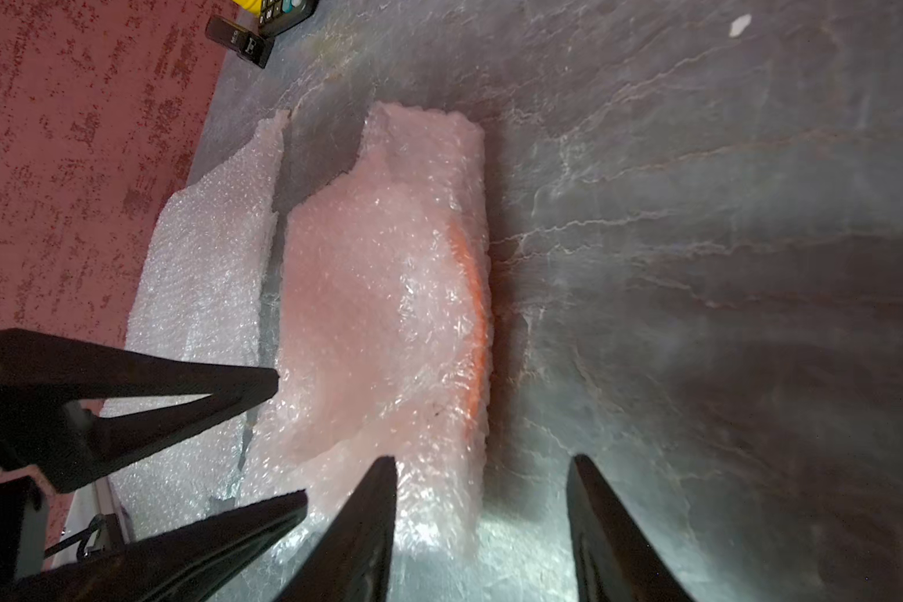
In the left-right direction, how far is the bubble wrap located at column 383, row 355 from the fingers? Report lengths in inches. Left by 1.7in.
What distance along the pointing axis separates the jaws from the bubble wrap located at column 383, row 355? Report lengths in inches. Around 3.0in.
